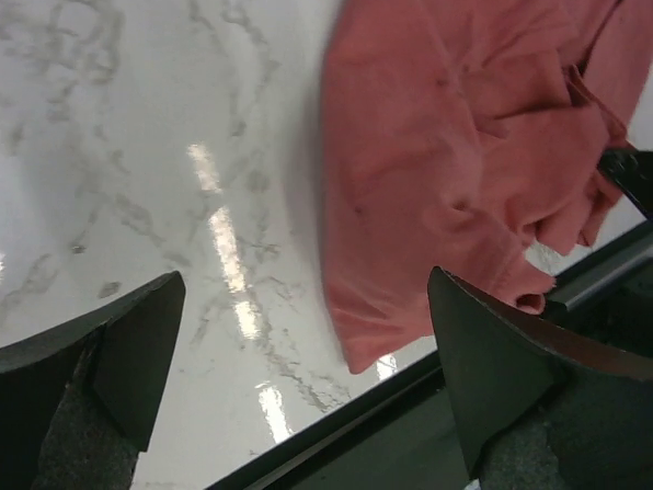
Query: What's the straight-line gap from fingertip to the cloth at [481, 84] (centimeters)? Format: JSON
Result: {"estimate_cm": 24}
